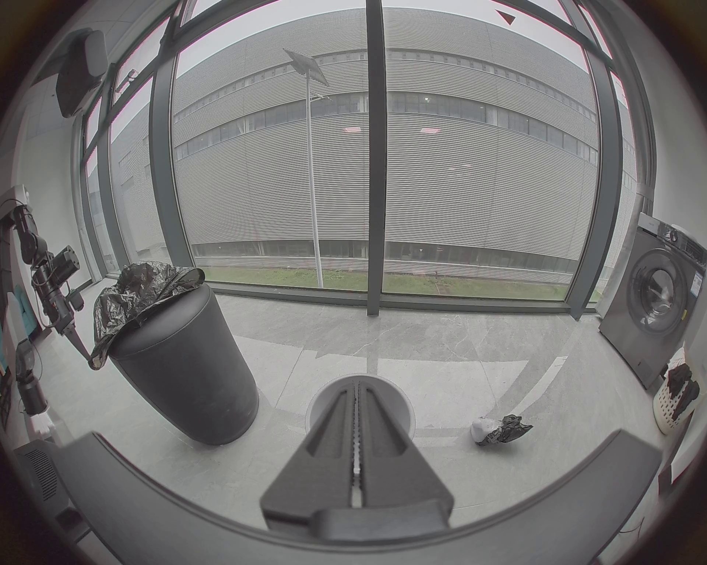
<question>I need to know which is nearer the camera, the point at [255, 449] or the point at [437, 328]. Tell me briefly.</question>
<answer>Looks like the point at [255, 449].</answer>
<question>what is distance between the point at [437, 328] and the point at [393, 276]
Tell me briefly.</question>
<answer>Roughly 13.9 in in a straight line.</answer>
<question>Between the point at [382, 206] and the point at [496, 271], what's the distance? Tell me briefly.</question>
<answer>approx 28.3 in</answer>
